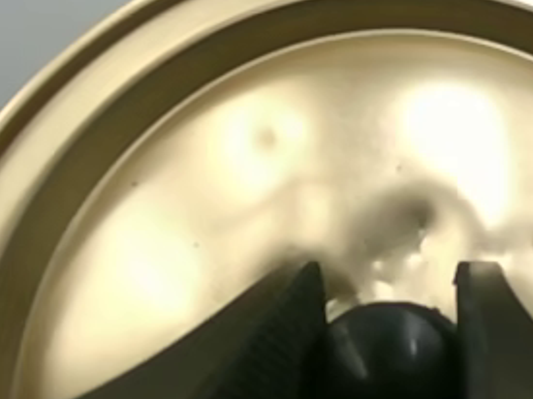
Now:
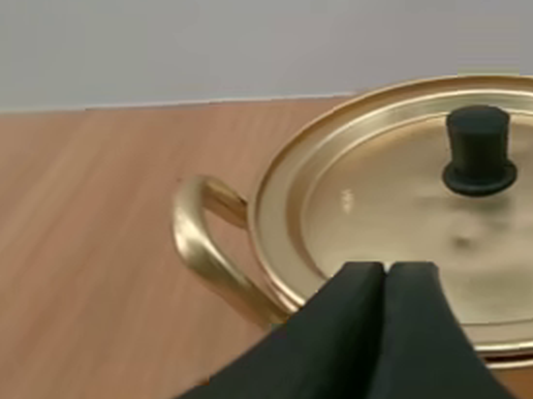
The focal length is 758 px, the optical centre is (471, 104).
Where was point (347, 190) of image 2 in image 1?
out of view
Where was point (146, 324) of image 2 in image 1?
out of view
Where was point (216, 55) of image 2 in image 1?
out of view
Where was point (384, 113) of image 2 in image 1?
out of view
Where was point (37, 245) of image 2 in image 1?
out of view
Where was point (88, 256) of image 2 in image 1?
out of view
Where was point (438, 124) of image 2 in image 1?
out of view
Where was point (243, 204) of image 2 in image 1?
out of view
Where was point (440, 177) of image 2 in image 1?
out of view
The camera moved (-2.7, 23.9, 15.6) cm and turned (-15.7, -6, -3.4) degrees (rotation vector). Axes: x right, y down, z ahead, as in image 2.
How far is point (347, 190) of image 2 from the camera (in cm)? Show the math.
Match in image 1: out of view, so can't triangulate
Estimated depth ≈ 28.2 cm
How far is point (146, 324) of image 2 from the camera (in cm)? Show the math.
Match in image 1: out of view, so can't triangulate
Estimated depth ≈ 32.1 cm
